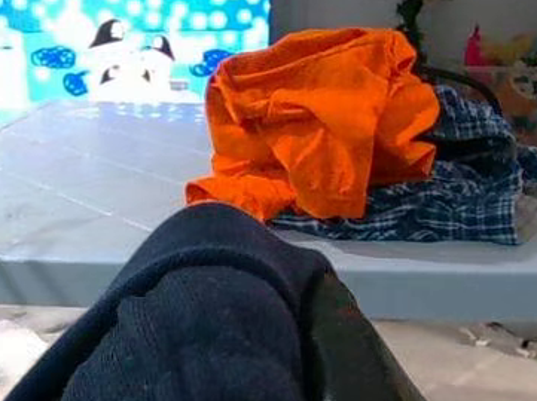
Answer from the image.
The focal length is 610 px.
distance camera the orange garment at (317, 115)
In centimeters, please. 46.4
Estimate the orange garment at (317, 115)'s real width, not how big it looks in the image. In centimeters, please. 18.9
